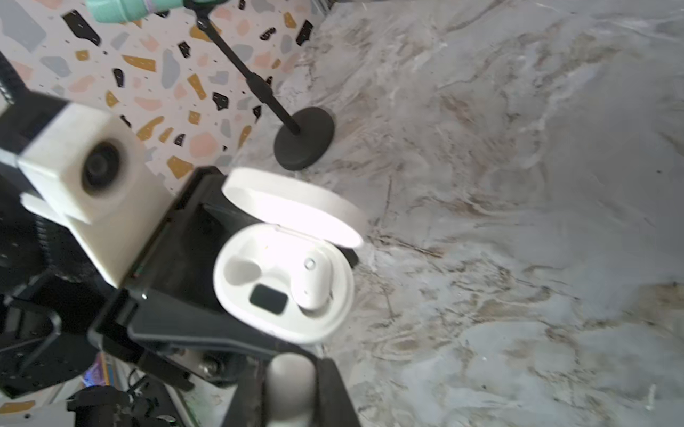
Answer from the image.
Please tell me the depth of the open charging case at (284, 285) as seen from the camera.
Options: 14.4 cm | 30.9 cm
14.4 cm

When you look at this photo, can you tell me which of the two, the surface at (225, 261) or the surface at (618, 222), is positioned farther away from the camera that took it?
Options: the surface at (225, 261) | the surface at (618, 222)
the surface at (618, 222)

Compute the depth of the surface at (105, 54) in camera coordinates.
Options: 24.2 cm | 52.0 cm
52.0 cm

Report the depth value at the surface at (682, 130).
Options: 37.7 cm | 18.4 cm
37.7 cm

